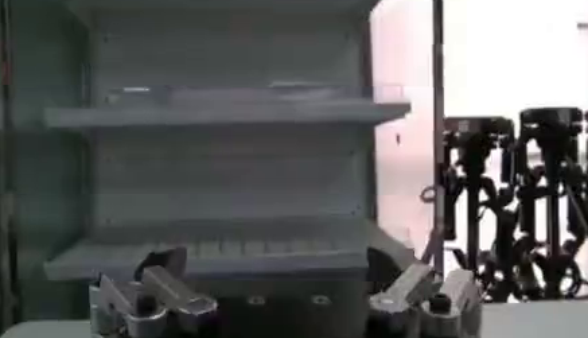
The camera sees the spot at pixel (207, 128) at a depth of 1.4 meters.
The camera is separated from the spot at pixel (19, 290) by 0.9 meters.
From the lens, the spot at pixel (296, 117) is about 1.1 meters away.
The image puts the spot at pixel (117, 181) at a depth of 1.4 meters.
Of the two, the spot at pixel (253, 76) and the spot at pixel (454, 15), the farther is the spot at pixel (454, 15).
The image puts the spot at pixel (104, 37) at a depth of 1.4 meters.
